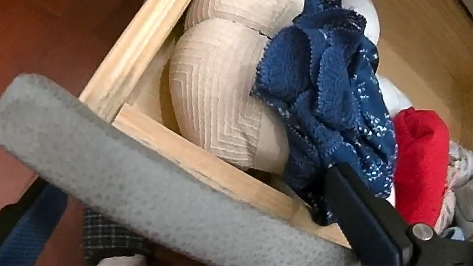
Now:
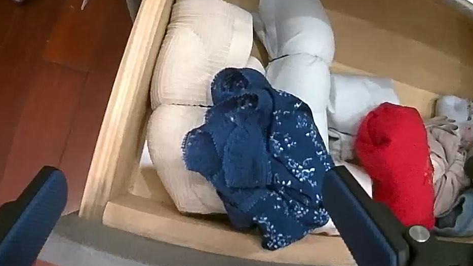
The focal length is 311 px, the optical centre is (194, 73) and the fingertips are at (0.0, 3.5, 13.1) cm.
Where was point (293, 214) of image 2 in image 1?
[366, 174]
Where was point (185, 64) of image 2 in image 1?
out of view
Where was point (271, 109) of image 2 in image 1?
[357, 46]
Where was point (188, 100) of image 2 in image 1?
[248, 20]
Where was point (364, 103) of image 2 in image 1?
[393, 103]
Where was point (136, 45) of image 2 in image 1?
out of view
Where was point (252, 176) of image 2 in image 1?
[342, 109]
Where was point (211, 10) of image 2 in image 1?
out of view
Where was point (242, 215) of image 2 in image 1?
[316, 161]
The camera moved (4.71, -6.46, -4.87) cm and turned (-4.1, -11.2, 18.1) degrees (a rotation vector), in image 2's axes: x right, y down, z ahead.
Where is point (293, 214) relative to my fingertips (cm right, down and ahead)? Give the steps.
Match in image 1: (366, 174)
Lens distortion: too large to triangulate
Depth by eye: about 14.1 cm
Right of the camera: about 5.0 cm
Down from the camera: about 7.1 cm
Offset = (right, down, depth) - fingertips = (5.0, 7.1, 14.1) - (0.0, 3.5, 13.1) = (5.0, 3.6, 1.0) cm
Between the fingers? no
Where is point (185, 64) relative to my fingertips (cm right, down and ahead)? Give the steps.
Match in image 1: out of view, so can't triangulate
Depth by eye: about 19.5 cm
Right of the camera = (x - centre x) * depth / focal length = (185 - 194) * 19.5 / 311 = -0.6 cm
Down from the camera = (y - centre y) * depth / focal length = (64 - 73) * 19.5 / 311 = -0.6 cm
Offset = (right, down, depth) - fingertips = (-0.6, -0.6, 19.5) - (0.0, 3.5, 13.1) = (-0.6, -4.1, 6.4) cm
Between the fingers? no
